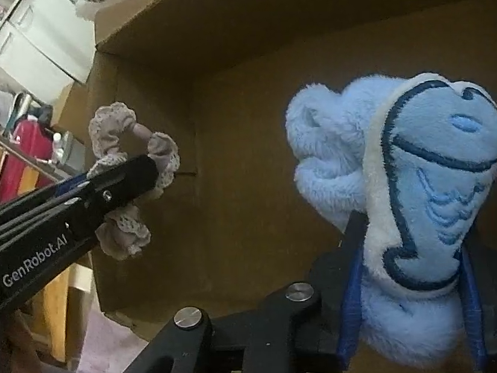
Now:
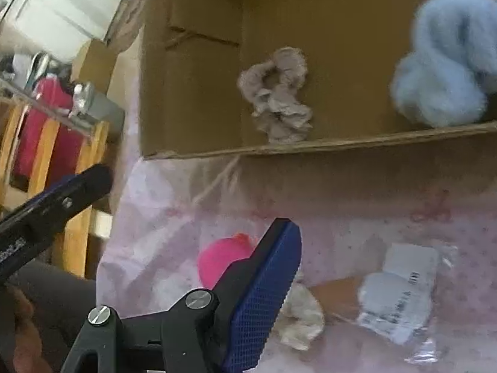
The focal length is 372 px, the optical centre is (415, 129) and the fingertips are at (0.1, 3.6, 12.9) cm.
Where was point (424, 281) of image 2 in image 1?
out of view
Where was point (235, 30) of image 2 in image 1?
[188, 158]
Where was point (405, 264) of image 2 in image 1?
out of view
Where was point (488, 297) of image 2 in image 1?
out of view
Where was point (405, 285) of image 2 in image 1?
out of view
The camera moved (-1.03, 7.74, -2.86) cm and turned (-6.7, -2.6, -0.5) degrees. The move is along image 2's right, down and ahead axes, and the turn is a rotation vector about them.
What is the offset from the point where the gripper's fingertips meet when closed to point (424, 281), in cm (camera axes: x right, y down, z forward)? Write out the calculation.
Same point in image 1: out of view, so can't triangulate
Depth by eye: about 18.3 cm
Right of the camera: about 0.5 cm
Down from the camera: about 8.0 cm
Offset = (right, down, depth) - fingertips = (0.5, 8.0, 18.3) - (0.1, 3.6, 12.9) = (0.4, 4.4, 5.4) cm
If I closed now, would that point be between the fingertips? no
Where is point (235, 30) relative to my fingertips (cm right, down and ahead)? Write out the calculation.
Same point in image 1: (188, 158)
Lens distortion: too large to triangulate
Depth by eye: about 29.1 cm
Right of the camera: about -15.9 cm
Down from the camera: about -8.7 cm
Offset = (right, down, depth) - fingertips = (-15.9, -8.7, 29.1) - (0.1, 3.6, 12.9) = (-16.0, -12.3, 16.2) cm
If I closed now, would that point be between the fingertips? no
